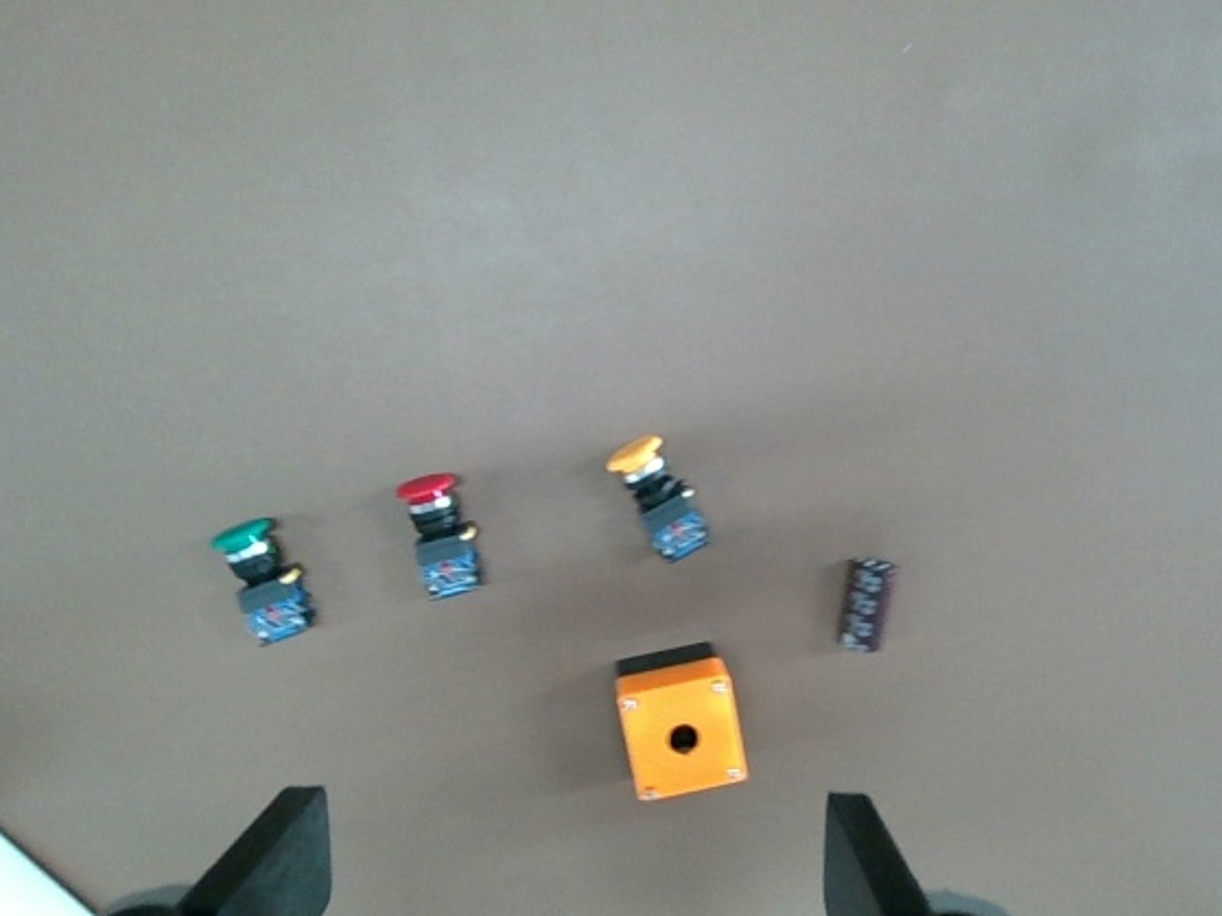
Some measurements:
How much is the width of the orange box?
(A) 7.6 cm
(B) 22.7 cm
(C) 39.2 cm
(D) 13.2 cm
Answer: A
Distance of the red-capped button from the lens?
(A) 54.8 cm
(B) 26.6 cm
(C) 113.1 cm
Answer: A
